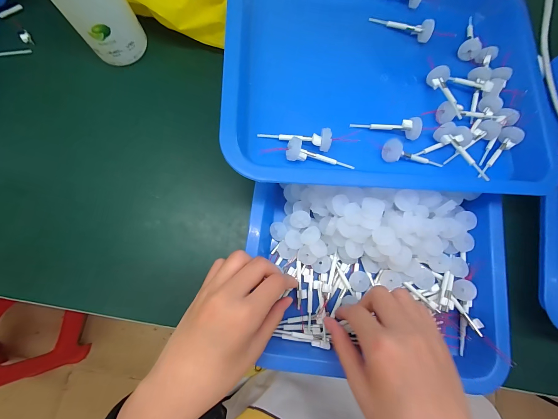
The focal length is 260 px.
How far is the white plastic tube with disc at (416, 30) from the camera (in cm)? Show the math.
Edges: (368, 21), (434, 22)
Physical size ≈ 7.2 cm
Size in pixels = √((434 − 368)² + (22 − 21)²) = 66 px
Depth = focal length × physical size / size in pixels = 260 × 7.2 / 66 = 28.4 cm
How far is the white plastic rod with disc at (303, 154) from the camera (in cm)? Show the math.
Edges: (292, 137), (354, 169)
Physical size ≈ 6.4 cm
Size in pixels = √((354 − 292)² + (169 − 137)²) = 70 px
Depth = focal length × physical size / size in pixels = 260 × 6.4 / 70 = 23.8 cm
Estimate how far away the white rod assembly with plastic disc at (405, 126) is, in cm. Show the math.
Edges: (350, 127), (422, 119)
Physical size ≈ 7.1 cm
Size in pixels = √((422 − 350)² + (127 − 119)²) = 72 px
Depth = focal length × physical size / size in pixels = 260 × 7.1 / 72 = 25.6 cm
